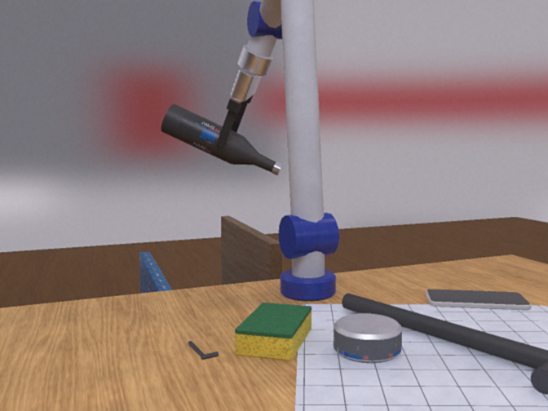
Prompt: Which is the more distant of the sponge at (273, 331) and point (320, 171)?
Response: point (320, 171)

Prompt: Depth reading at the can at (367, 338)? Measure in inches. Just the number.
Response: 24.1

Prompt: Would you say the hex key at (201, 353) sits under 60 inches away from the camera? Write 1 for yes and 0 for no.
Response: 1

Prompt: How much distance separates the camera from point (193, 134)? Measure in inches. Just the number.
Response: 49.7

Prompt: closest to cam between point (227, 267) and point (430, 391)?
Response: point (430, 391)

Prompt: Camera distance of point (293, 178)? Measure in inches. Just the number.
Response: 34.4

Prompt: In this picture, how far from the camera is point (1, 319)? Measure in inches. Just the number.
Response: 31.4

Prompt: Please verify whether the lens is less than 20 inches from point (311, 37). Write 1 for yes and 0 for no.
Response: 0

